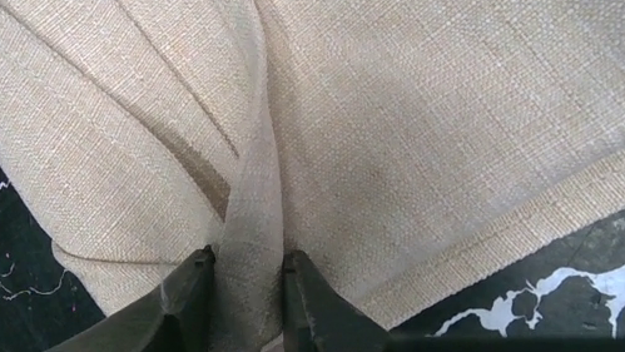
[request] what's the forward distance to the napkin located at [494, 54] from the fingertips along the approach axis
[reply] 0.9 in in the pointing direction.
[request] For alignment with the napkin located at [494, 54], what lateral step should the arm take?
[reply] It's 2.3 in to the right.
